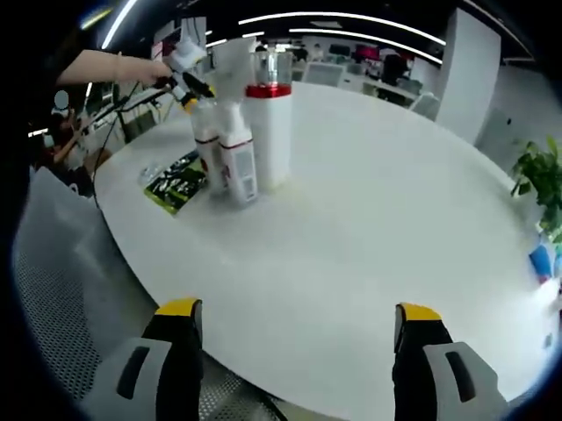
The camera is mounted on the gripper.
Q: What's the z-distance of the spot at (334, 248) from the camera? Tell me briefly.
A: The depth is 182 mm.
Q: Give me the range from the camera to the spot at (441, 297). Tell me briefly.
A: 140 mm, roughly.
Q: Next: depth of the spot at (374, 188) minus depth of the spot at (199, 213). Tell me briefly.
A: by 43 mm
